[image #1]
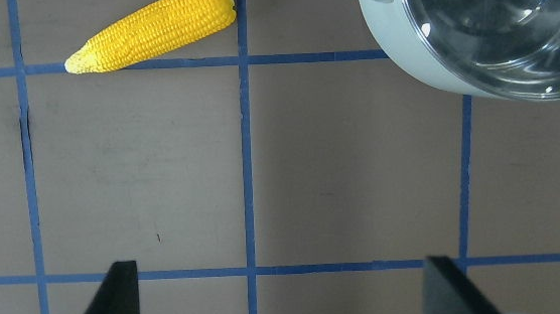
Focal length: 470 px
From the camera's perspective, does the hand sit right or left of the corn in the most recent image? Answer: right
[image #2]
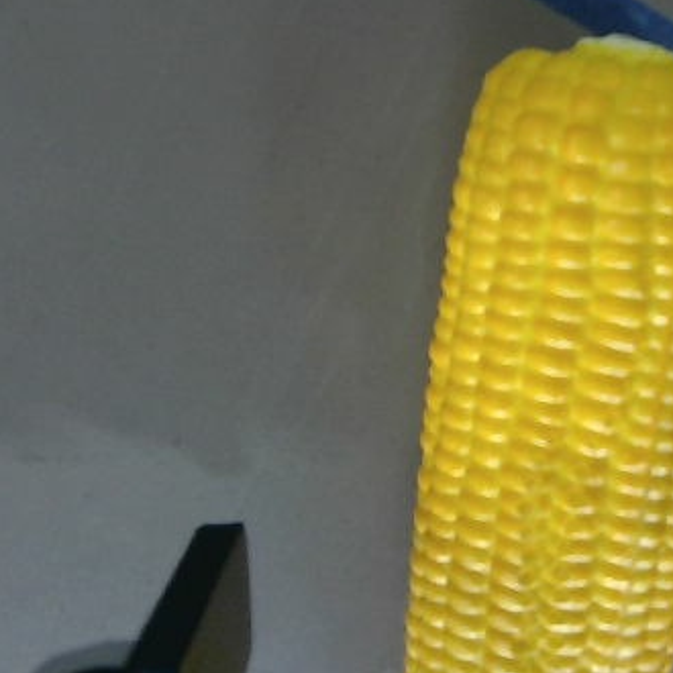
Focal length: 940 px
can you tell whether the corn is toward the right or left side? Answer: right
